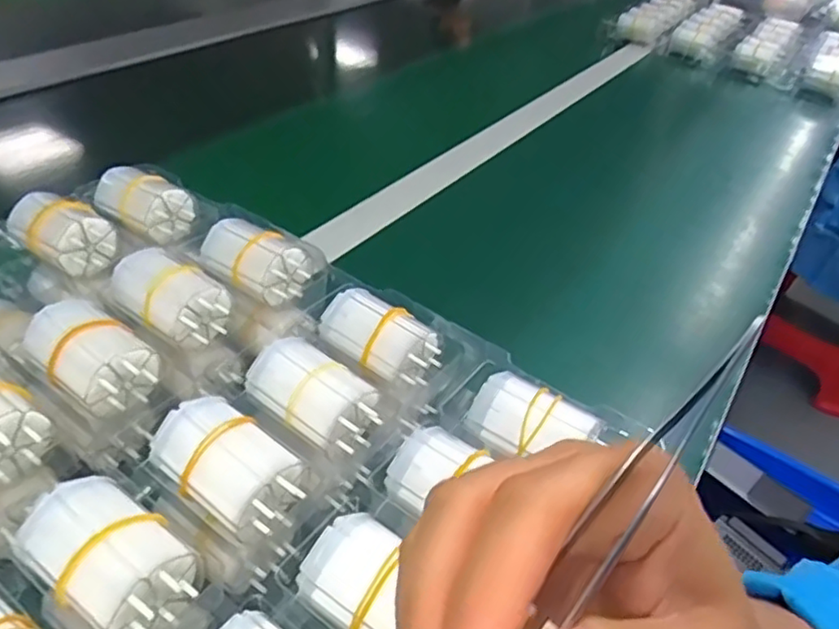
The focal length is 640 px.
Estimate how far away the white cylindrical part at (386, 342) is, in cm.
34.0
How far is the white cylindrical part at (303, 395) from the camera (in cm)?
30.8
